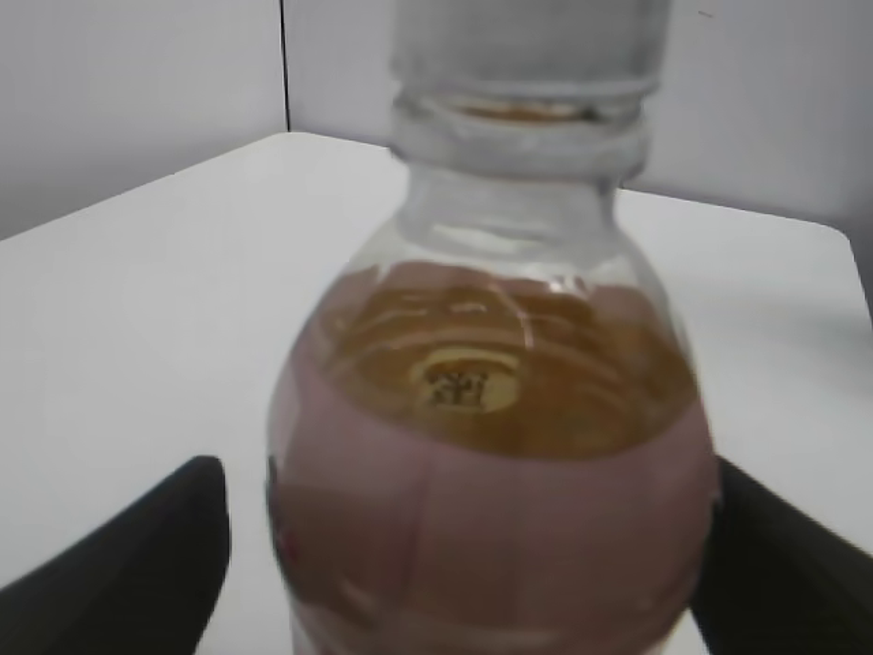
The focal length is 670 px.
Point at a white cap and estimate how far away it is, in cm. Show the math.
Position in the image: (540, 51)
Edge pixels: (394, 51), (662, 51)
Apparent span = 662 - 394 = 268 px
Real span ≈ 26.4 cm
Distance from the camera = focal length * real span / apparent span = 670 * 26.4 / 268 = 66.0 cm
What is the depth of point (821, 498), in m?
0.290
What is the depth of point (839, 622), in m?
0.075
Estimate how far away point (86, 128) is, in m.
0.582
